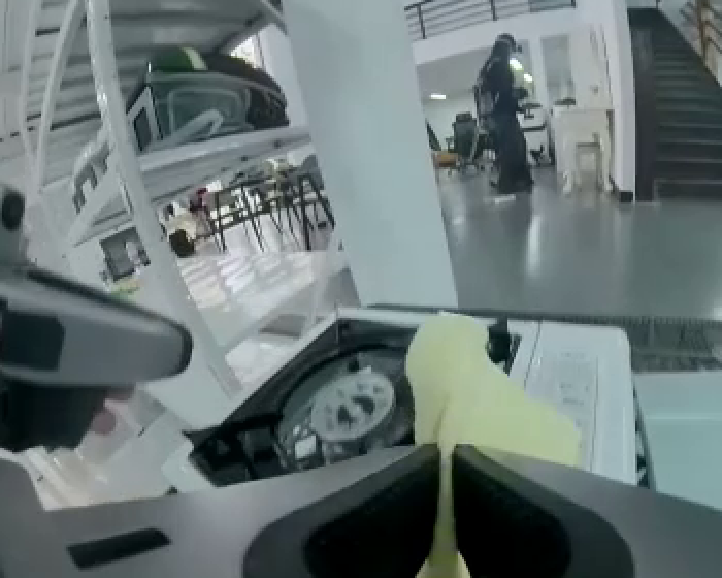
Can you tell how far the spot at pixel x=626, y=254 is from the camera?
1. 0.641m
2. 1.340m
2
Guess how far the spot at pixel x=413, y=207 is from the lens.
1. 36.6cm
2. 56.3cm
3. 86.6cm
3
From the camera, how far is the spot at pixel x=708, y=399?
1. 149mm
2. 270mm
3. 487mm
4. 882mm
1
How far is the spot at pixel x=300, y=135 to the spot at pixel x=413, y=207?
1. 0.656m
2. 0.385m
2
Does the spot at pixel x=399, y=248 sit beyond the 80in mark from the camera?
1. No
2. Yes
1
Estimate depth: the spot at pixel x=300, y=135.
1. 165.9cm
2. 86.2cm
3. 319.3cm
2
